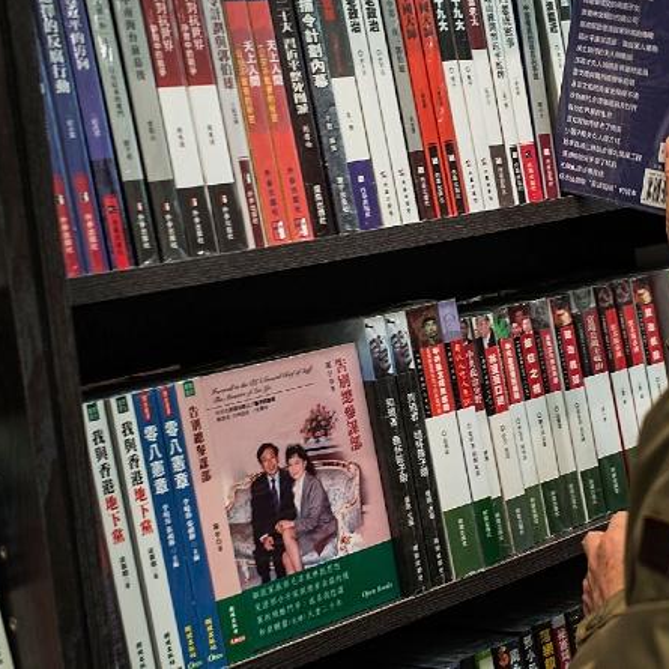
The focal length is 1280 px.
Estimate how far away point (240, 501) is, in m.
1.199
